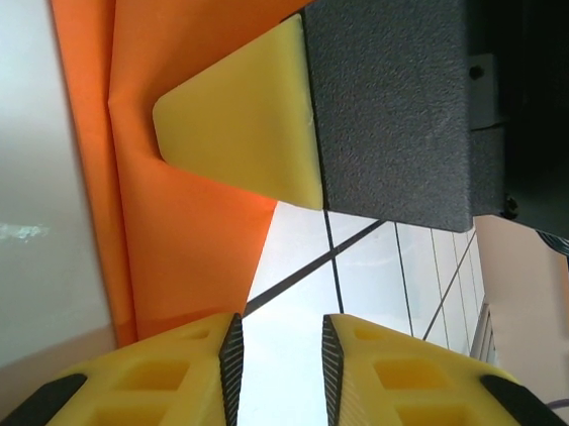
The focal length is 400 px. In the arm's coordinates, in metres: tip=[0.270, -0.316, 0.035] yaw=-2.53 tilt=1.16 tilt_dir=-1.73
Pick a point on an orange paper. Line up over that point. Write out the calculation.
Orange paper: pixel (150, 12)
Going straight down, the gripper lands at: (196, 326)
Offset right in the image ≈ -0.031 m
Offset up in the image ≈ 0.076 m
Image right, in the arm's axes = (cos(yaw), sin(yaw)) = (cos(-2.53), sin(-2.53)) = (-0.819, -0.574)
Image up, in the arm's axes = (-sin(yaw), cos(yaw)) = (0.574, -0.819)
Move = offset right × image right + offset up × image up = -0.031 × (-0.819, -0.574) + 0.076 × (0.574, -0.819) = (0.069, -0.044) m
Target = tip + move = (0.270, -0.316) + (0.069, -0.044) = (0.339, -0.360) m
Distance to move = √(0.069² + (-0.044)²) = 0.082 m
Lined up to begin with (within 0.02 m)? 0.082 ≥ 0.02, so no
